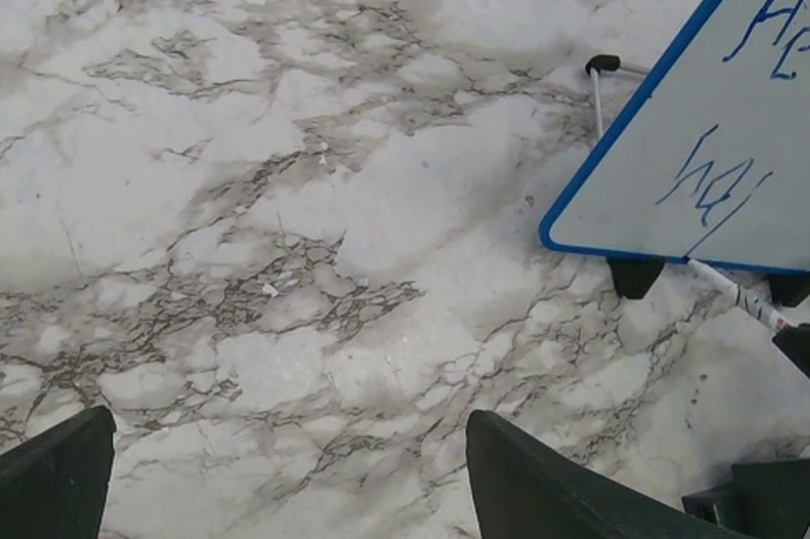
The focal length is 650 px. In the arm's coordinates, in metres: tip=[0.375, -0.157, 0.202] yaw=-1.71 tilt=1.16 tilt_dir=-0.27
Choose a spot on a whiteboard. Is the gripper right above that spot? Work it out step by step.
Whiteboard: pixel (717, 168)
Where the gripper would land: (191, 475)
Offset right in the image ≈ 0.264 m
Offset up in the image ≈ 0.163 m
Image right, in the arm's axes = (cos(yaw), sin(yaw)) = (cos(-1.71), sin(-1.71)) = (-0.139, -0.990)
Image up, in the arm's axes = (-sin(yaw), cos(yaw)) = (0.990, -0.139)
Move = offset right × image right + offset up × image up = 0.264 × (-0.139, -0.990) + 0.163 × (0.990, -0.139) = (0.125, -0.284) m
New position = tip + move = (0.375, -0.157) + (0.125, -0.284) = (0.500, -0.441) m
Distance to move = √(0.125² + (-0.284)²) = 0.310 m
Lined up (within 0.02 m)? 0.310 ≥ 0.02, so no
